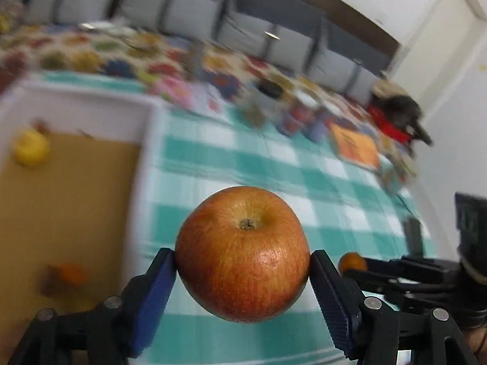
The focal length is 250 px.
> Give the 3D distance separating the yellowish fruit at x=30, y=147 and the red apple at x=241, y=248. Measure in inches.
Approx. 16.2 in.
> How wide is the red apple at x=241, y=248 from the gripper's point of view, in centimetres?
Approx. 5.9 cm.
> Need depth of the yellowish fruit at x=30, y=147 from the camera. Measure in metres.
Approx. 0.297 m.
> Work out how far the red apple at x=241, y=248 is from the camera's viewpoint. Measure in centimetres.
Approx. 9.6 cm.
